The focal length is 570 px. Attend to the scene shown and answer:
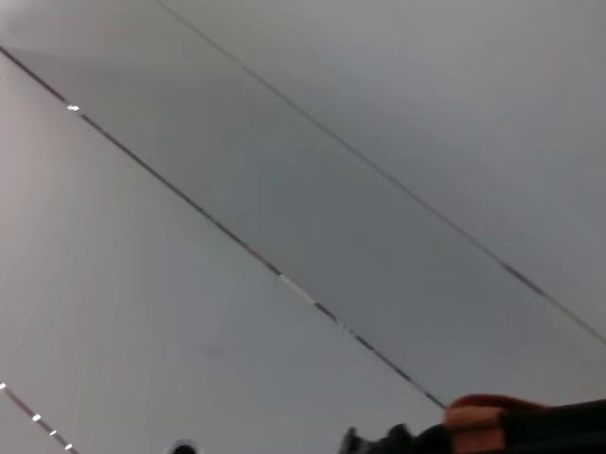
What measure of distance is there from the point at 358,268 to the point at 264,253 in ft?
0.718

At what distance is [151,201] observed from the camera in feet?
3.254

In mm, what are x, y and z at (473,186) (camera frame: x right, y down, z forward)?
(154, -39, 537)

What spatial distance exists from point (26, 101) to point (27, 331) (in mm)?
422

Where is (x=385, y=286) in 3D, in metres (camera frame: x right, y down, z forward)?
(0.103, 0.078, 0.774)

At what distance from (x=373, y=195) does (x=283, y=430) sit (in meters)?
0.430

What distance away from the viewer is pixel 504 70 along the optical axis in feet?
1.415

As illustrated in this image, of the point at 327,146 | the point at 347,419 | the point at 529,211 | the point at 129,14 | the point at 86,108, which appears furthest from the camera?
the point at 86,108

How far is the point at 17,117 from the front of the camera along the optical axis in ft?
3.349

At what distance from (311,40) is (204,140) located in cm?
31.9

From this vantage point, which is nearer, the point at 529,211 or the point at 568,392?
the point at 529,211

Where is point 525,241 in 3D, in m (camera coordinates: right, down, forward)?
(0.204, 0.013, 0.544)

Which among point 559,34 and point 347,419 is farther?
point 347,419

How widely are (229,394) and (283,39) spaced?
1.818 ft

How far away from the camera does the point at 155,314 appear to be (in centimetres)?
91.6

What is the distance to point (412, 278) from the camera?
2.357ft

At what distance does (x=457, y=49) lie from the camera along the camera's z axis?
44.5 cm

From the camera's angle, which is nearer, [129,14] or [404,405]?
[129,14]

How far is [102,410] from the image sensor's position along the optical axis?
2.789 ft

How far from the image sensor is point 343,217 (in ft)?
2.366

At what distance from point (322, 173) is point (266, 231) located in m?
0.234

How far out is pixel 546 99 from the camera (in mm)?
425

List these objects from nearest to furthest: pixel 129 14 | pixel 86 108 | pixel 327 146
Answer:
pixel 327 146
pixel 129 14
pixel 86 108
